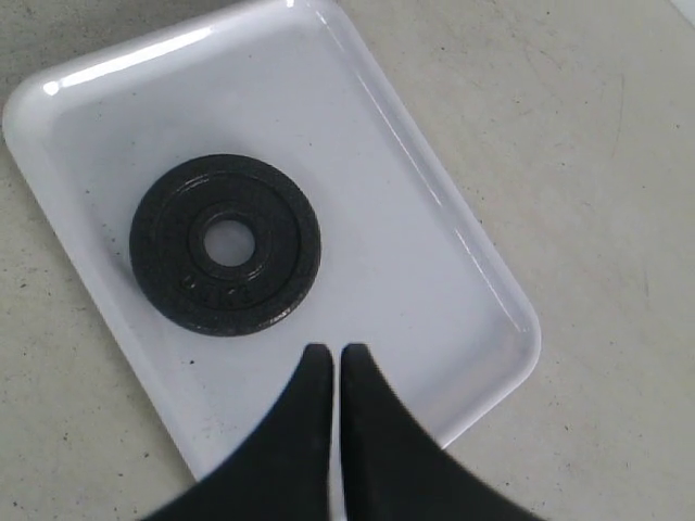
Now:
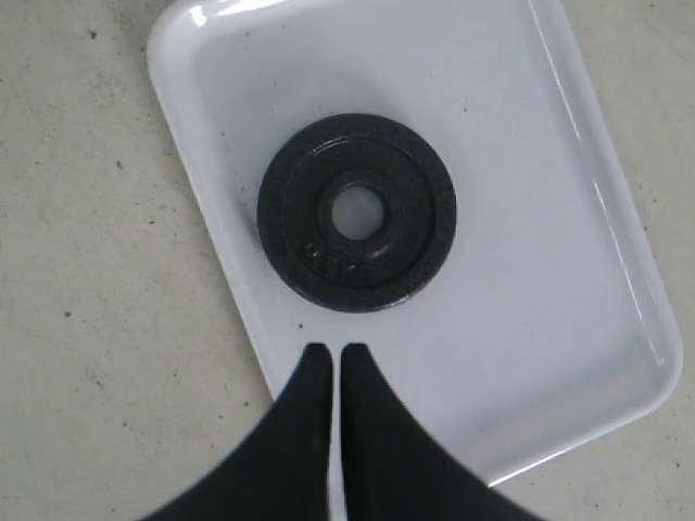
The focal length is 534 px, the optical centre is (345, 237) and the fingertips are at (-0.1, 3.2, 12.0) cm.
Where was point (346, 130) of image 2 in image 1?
[205, 169]
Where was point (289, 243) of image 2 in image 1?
[166, 278]
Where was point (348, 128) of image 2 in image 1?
[206, 167]
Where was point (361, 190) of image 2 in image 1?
[229, 222]
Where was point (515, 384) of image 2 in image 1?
[405, 377]
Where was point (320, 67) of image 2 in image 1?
[173, 123]
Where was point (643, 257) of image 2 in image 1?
[485, 246]
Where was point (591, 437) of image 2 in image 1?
[482, 414]
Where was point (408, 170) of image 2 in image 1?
[268, 197]
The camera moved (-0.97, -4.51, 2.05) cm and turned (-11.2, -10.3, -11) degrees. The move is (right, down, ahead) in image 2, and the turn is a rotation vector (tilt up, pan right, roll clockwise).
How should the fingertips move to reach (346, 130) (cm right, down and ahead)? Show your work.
In image 1: (205, 169)
Lens distortion: small
Without the rotation = (205, 169) rotated by (11.2, 10.3, 11) degrees = (325, 45)
Disparity in y = 45 - 130 = -85 px
Pixels from centre = 45 - 237 = -192 px
Depth = (focal length × move down - pixels from centre × move ahead) / disparity = (534 × (-4.51) - (-192) × 2.05) / (-85) = (-2408.34 - (-393.6)) / (-85) = -2014.74 / (-85) = 23.7 cm
Right of the camera = (x - centre x) × depth / focal length = (346 - 345) × 23.7 / 534 = 0.0 cm
Down from the camera = (y - centre y) × depth / focal length = (130 - 237) × 23.7 / 534 = -4.7 cm
From the fingertips = (right, down, depth) - fingertips = (0.0, -4.7, 23.7) - (-0.1, 3.2, 12.0) = (0.1, -7.9, 11.7) cm
Between the fingers? no
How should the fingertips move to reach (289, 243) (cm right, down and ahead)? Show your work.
In image 1: (166, 278)
Lens distortion: small
Without the rotation = (166, 278) rotated by (11.2, 10.3, 11) degrees = (272, 149)
Disparity in y = 149 - 243 = -94 px
Pixels from centre = 149 - 237 = -88 px
Depth = (focal length × move down - pixels from centre × move ahead) / disparity = (534 × (-4.51) - (-88) × 2.05) / (-94) = (-2408.34 - (-180.4)) / (-94) = -2227.94 / (-94) = 23.7 cm
Right of the camera = (x - centre x) × depth / focal length = (289 - 345) × 23.7 / 534 = -2.5 cm
Down from the camera = (y - centre y) × depth / focal length = (243 - 237) × 23.7 / 534 = 0.3 cm
From the fingertips = (right, down, depth) - fingertips = (-2.5, 0.3, 23.7) - (-0.1, 3.2, 12.0) = (-2.4, -2.9, 11.7) cm
Between the fingers? no
